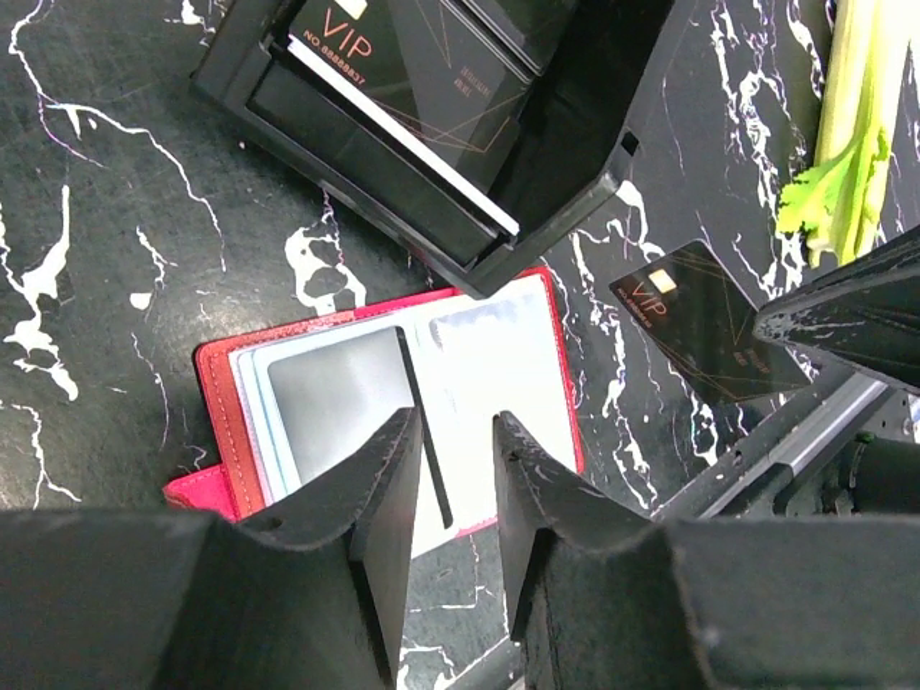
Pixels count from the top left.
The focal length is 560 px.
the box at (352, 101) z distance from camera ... 0.15 m.
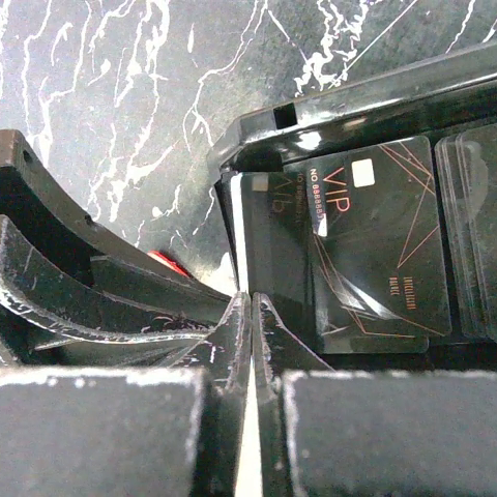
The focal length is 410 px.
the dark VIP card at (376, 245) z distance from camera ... 0.18 m.
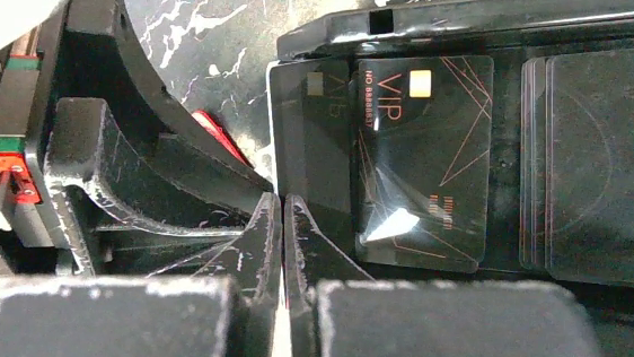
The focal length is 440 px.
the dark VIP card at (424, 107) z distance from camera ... 0.18 m.
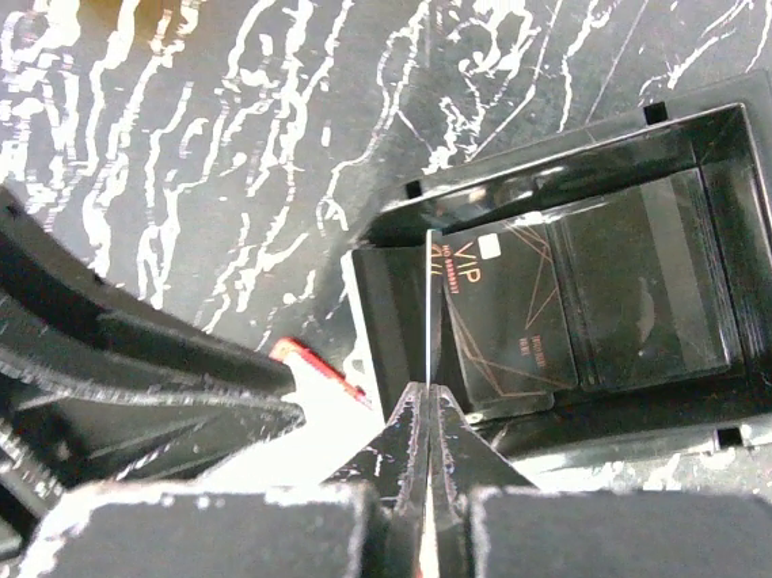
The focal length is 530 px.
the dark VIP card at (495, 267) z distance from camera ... 0.26 m.
